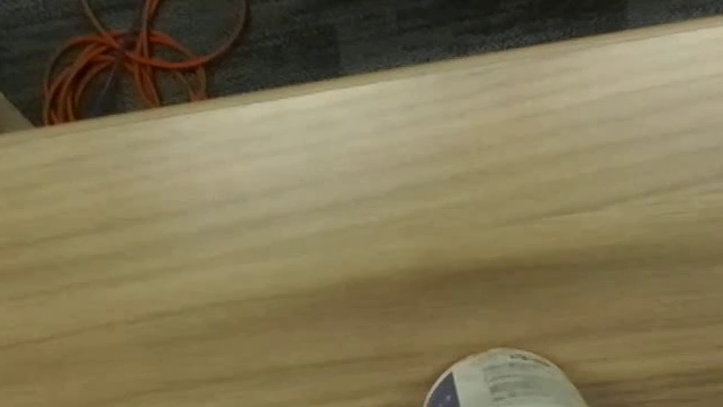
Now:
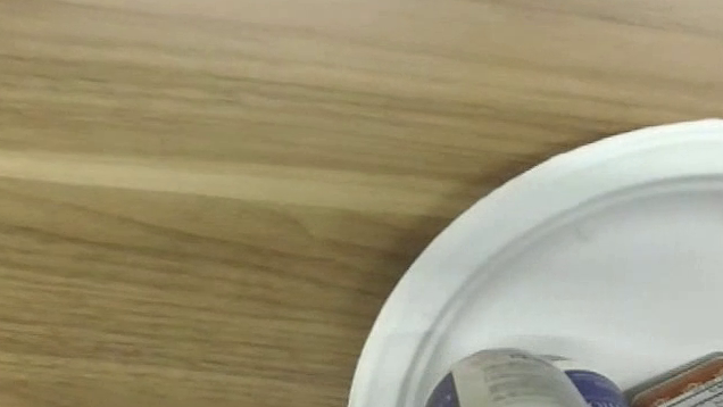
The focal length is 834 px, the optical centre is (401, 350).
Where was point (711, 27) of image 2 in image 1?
out of view
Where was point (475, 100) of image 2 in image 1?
out of view
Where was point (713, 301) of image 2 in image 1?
out of view
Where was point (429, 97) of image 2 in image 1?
[719, 365]
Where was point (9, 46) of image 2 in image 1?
out of view
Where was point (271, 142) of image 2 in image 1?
out of view
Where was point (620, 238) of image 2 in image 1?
out of view
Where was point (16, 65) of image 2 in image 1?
out of view
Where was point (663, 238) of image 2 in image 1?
out of view
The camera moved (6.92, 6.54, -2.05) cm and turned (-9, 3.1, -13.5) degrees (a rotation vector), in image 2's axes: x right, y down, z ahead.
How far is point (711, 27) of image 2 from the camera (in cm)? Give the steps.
Same point in image 1: out of view, so can't triangulate
Estimated depth ≈ 24.9 cm
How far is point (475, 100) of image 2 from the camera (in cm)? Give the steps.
Same point in image 1: out of view, so can't triangulate
Estimated depth ≈ 26.0 cm
